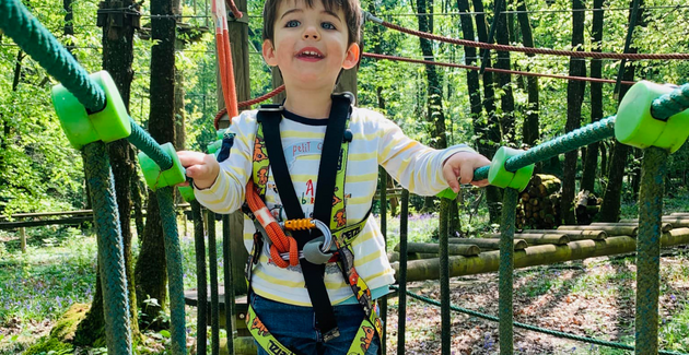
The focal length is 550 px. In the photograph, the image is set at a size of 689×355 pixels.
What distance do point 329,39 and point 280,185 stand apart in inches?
17.6

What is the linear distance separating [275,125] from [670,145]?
103cm

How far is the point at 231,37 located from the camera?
3.24 m

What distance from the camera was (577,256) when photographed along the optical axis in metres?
5.18

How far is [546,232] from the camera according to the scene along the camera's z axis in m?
5.66

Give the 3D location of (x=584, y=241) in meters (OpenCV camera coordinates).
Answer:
(2.30, 0.62, 5.30)

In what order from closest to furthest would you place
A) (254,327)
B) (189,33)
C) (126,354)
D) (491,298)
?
(126,354) → (254,327) → (491,298) → (189,33)

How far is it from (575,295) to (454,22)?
15568mm

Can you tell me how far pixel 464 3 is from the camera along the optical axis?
12.8 meters

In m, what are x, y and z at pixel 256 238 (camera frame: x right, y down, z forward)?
(-0.25, 0.18, 1.58)

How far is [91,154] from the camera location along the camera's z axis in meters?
0.89

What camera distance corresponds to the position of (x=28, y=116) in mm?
10164

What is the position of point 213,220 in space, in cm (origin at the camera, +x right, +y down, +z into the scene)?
(-45, 15, 190)

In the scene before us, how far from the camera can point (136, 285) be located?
528 centimetres

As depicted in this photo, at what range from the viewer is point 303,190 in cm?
157

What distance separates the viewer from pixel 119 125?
88 cm

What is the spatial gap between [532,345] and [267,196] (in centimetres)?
412

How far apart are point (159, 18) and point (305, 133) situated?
4.27 meters

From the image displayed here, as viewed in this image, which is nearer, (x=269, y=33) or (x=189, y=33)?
(x=269, y=33)

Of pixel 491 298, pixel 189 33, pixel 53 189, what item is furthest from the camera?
pixel 53 189

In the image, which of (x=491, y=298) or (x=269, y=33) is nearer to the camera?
(x=269, y=33)

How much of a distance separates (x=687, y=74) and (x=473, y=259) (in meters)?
11.2

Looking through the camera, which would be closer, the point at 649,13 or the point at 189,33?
the point at 189,33
